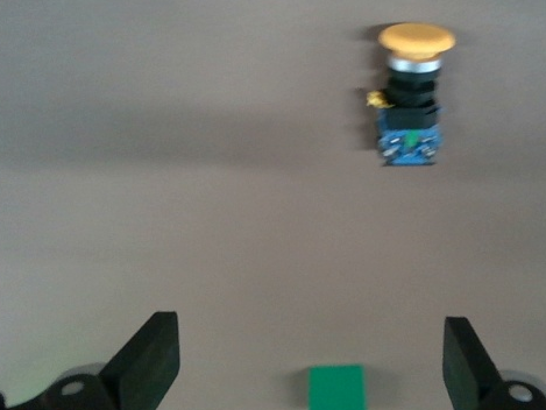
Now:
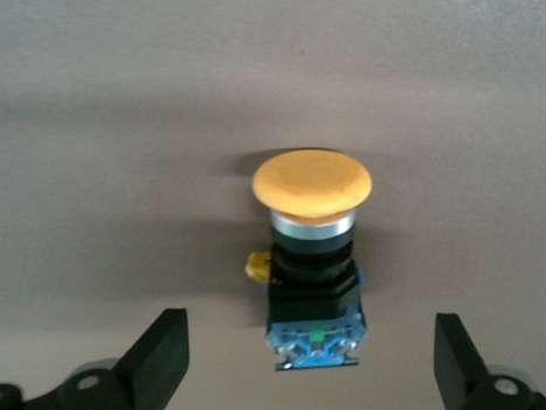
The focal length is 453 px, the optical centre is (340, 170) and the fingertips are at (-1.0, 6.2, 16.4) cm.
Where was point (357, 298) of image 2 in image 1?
[438, 120]
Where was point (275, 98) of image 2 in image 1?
out of view
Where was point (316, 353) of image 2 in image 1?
[408, 155]
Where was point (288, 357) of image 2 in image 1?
[390, 157]
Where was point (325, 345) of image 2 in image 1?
[414, 149]
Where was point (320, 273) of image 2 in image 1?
[416, 97]
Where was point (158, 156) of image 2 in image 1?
[315, 24]
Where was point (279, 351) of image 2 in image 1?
[385, 154]
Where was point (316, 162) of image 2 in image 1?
[417, 28]
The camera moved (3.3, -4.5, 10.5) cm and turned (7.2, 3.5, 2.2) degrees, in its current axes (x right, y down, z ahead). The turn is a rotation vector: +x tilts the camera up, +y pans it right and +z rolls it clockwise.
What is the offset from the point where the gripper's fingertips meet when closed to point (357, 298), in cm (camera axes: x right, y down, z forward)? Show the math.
In image 1: (438, 120)
Lens distortion: small
Corrected for the turn = (438, 120) rotated by (-7.2, -3.5, -2.2) degrees = (408, 174)
Disparity in y = 174 - 298 = -124 px
Pixels from centre = 174 - 170 = 4 px
Depth = (focal length · move down - pixels from centre · move ahead) / disparity = (453 · (-4.5) - 4 · 10.5) / (-124) = (-2038.5 - 42) / (-124) = -2080.5 / (-124) = 16.8 cm
Right of the camera = (x - centre x) · depth / focal length = (357 - 340) · 16.8 / 453 = 0.6 cm
Down from the camera = (y - centre y) · depth / focal length = (298 - 170) · 16.8 / 453 = 4.7 cm
Offset = (right, down, depth) - fingertips = (0.6, 4.7, 16.8) - (-1.0, 6.2, 16.4) = (1.6, -1.5, 0.4) cm
Between the fingers? maybe
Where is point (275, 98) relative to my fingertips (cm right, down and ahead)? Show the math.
In image 1: out of view, so can't triangulate
Depth by eye ≈ 15.8 cm
Right of the camera = (x - centre x) · depth / focal length = (275 - 340) · 15.8 / 453 = -2.3 cm
Down from the camera = (y - centre y) · depth / focal length = (98 - 170) · 15.8 / 453 = -2.5 cm
Offset = (right, down, depth) - fingertips = (-2.3, -2.5, 15.8) - (-1.0, 6.2, 16.4) = (-1.3, -8.7, -0.6) cm
Between the fingers? no
